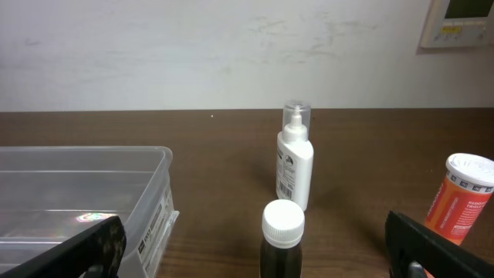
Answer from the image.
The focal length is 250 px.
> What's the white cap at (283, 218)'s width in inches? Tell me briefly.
Best guess: 1.1 inches.
